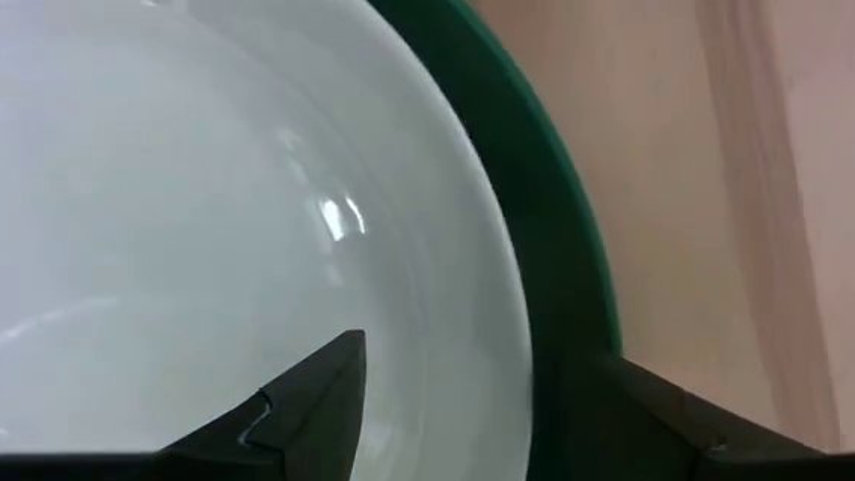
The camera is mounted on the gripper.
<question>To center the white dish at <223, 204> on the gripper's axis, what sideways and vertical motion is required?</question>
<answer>It's 6.6 centimeters left and 2.5 centimeters up in the gripper's frame.</answer>
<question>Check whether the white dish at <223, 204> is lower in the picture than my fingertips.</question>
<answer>No.</answer>
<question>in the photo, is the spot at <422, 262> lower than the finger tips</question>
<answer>No.</answer>
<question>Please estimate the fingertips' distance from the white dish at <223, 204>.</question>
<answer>About 7.9 centimeters from the white dish at <223, 204>.</answer>
